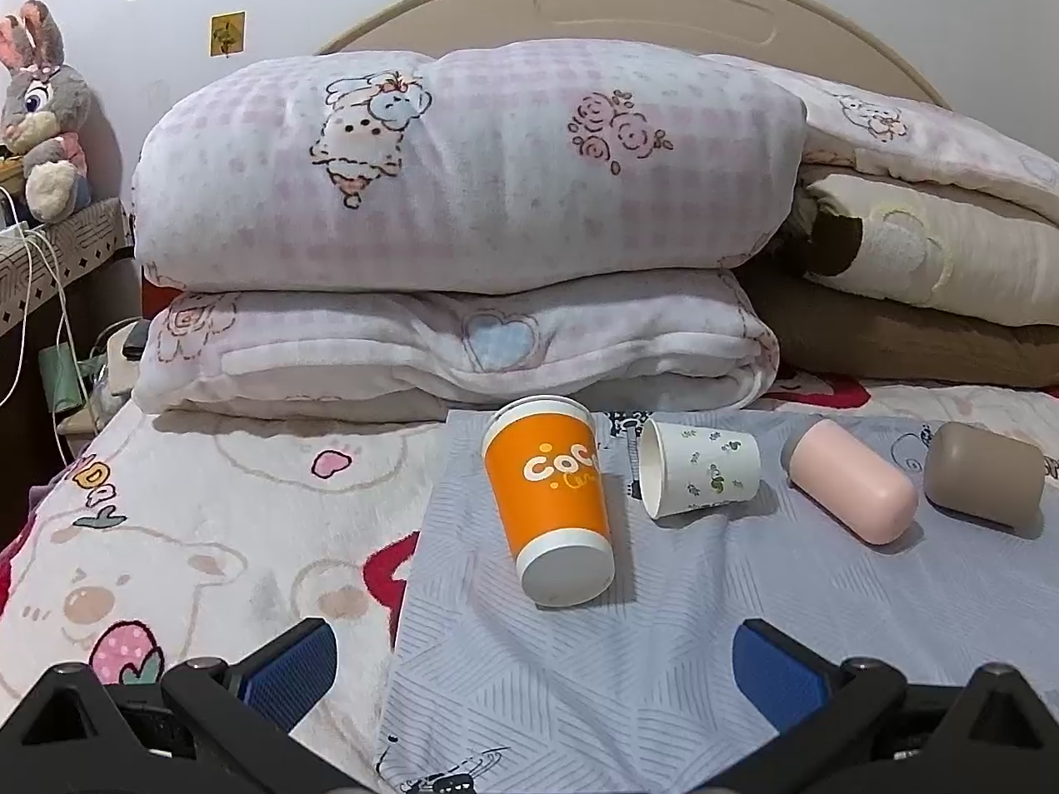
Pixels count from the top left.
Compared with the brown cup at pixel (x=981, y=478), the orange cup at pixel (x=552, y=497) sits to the left in the photo.
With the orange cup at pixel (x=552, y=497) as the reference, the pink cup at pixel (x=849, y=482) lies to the right in the picture.
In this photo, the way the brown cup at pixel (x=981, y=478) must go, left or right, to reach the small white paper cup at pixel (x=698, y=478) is left.
